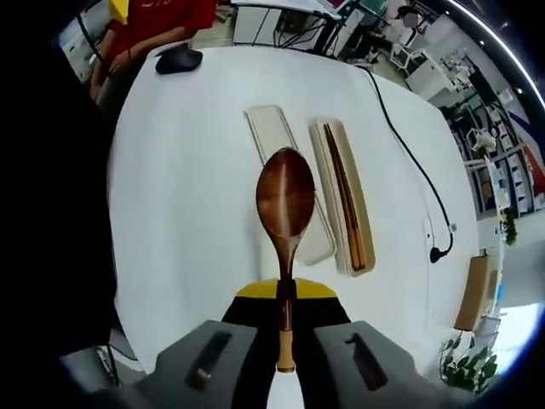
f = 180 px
Operator: how far is it the point at 278,120 to the point at 186,104
[A] 0.153 metres [B] 0.100 metres [C] 0.042 metres [D] 0.065 metres
Robot: A
Operator: What's the distance from my viewpoint to the point at 421,162?
[A] 0.350 metres [B] 0.093 metres [C] 0.145 metres [D] 0.225 metres
Robot: A
Operator: In terms of depth, which comes first from the camera: the point at 277,74 or the point at 186,104?
[A] the point at 277,74 [B] the point at 186,104
Robot: B
